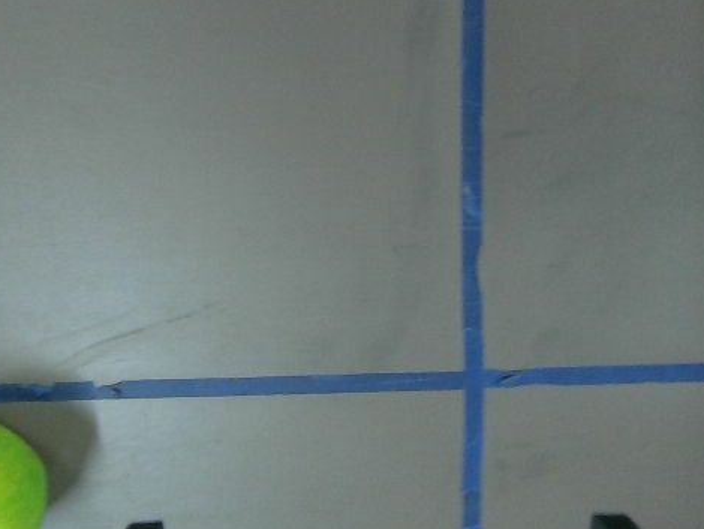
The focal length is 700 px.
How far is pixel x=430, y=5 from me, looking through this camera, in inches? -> ~12.1 inches
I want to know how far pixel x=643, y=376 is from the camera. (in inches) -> ~13.7 inches
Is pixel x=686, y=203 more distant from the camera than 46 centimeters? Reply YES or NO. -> NO
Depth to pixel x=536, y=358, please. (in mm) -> ~344 millimeters
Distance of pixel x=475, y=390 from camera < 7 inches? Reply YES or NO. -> NO
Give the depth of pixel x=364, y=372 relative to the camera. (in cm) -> ~34.3 centimeters
